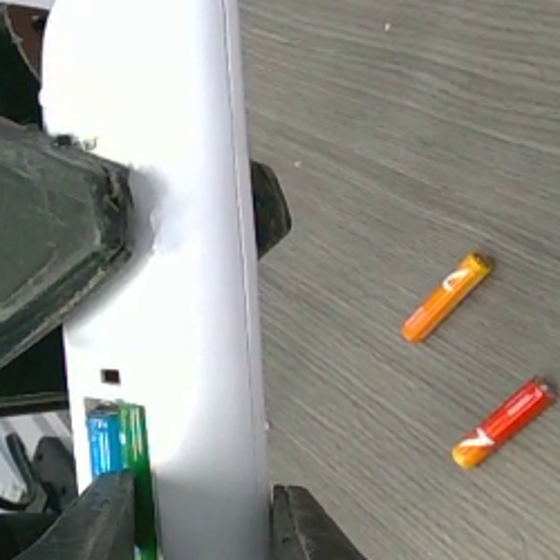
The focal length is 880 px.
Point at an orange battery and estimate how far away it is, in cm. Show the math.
Location: (473, 269)
Edges: (405, 338), (484, 259)
Size in pixels = √((484 - 405)² + (338 - 259)²) = 112 px
Physical size ≈ 4.4 cm
Distance = focal length × physical size / size in pixels = 880 × 4.4 / 112 = 34.6 cm
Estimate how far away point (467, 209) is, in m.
0.34
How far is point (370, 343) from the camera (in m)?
0.37
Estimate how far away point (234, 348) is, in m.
0.14
